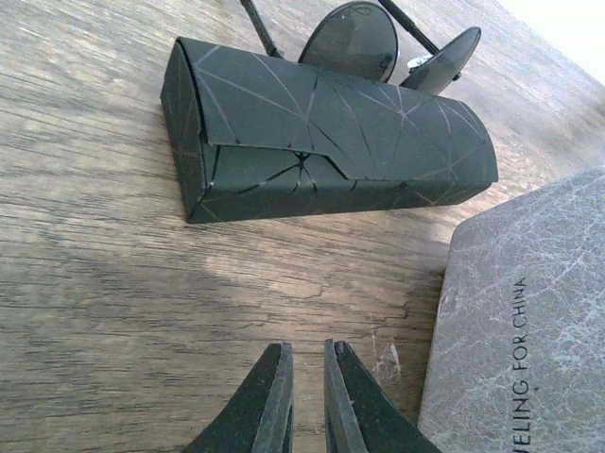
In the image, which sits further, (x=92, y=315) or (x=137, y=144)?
(x=137, y=144)

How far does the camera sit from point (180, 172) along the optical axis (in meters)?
0.13

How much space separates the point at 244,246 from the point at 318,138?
0.154 feet

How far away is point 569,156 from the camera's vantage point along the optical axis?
0.37m

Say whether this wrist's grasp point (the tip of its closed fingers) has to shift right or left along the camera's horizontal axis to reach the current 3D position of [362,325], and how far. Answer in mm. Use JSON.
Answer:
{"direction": "right", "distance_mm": 22}

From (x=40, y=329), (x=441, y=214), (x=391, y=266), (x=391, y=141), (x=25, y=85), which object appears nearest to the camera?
(x=40, y=329)

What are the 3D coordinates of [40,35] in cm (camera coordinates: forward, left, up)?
(12.6, 9.1, 6.7)

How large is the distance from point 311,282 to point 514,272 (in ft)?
0.23

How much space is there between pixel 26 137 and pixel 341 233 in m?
0.12

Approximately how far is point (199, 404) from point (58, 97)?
10.8 centimetres

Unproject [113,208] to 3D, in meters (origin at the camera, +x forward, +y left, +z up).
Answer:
(0.116, 0.061, 0.007)

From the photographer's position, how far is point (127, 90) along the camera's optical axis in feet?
0.44

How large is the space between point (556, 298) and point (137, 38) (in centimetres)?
17.2

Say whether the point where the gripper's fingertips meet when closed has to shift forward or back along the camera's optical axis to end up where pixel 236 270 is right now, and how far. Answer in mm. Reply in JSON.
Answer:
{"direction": "forward", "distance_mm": 35}

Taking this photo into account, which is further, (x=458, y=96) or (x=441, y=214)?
(x=458, y=96)

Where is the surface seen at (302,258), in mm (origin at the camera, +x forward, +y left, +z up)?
(147, 2, -11)

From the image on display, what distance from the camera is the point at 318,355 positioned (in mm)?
133

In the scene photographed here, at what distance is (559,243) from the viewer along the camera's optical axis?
111 mm

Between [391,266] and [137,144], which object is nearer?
[137,144]

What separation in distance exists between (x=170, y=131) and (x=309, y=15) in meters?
0.14

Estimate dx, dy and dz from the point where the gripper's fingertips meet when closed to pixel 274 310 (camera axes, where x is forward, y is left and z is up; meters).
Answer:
(0.037, 0.012, 0.006)

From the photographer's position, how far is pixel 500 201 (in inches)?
9.97

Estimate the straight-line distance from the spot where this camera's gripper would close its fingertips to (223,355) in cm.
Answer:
3.4

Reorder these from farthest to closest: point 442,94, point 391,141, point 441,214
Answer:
1. point 442,94
2. point 441,214
3. point 391,141

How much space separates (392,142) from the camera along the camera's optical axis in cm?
15.0

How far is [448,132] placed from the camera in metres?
0.18

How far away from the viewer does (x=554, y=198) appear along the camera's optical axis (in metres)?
0.13
